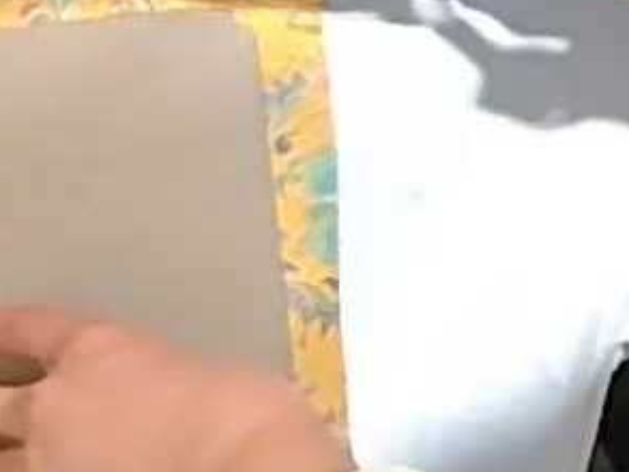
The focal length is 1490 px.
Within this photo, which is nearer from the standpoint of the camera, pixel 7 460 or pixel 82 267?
pixel 7 460

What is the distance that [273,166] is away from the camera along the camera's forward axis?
1.815 feet

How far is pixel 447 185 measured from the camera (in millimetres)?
555

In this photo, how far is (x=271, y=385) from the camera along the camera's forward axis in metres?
0.43

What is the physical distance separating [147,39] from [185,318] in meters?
0.10

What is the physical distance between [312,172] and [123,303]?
0.09 meters

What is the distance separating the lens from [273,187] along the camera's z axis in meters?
0.55

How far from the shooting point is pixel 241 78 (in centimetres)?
55.8

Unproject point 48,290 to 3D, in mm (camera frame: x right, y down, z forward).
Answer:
(-98, 20, 548)

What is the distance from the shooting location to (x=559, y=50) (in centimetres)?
56.6

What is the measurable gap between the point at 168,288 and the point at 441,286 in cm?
10.1

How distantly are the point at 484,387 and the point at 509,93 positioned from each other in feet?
0.36

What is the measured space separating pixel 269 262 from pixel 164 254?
3.9 cm

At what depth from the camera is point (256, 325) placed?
54.5 cm

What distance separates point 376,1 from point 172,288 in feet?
0.44

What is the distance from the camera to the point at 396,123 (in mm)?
558

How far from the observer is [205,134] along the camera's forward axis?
0.56 m

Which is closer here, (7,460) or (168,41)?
(7,460)

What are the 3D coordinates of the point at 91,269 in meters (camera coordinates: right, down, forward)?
(-0.082, 0.012, 0.551)

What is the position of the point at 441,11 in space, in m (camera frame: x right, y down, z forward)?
(0.048, -0.085, 0.568)
